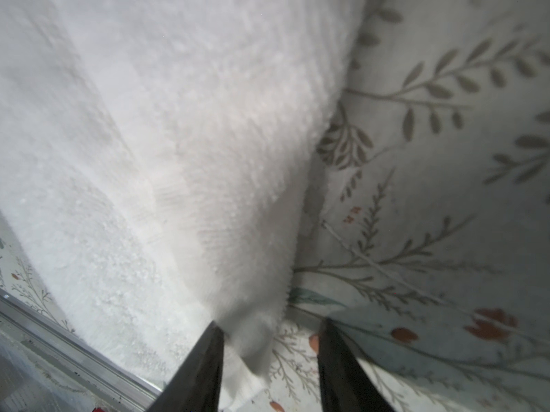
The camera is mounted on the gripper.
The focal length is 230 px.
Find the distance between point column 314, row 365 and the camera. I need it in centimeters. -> approx. 10.5 centimeters
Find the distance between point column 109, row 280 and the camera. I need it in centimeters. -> approx. 10.1 centimeters
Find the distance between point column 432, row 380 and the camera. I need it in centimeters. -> approx. 8.7 centimeters
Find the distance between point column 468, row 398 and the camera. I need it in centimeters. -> approx. 8.4 centimeters
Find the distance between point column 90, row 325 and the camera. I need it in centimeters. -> approx. 11.5 centimeters
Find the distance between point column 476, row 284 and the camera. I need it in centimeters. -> approx. 7.0 centimeters
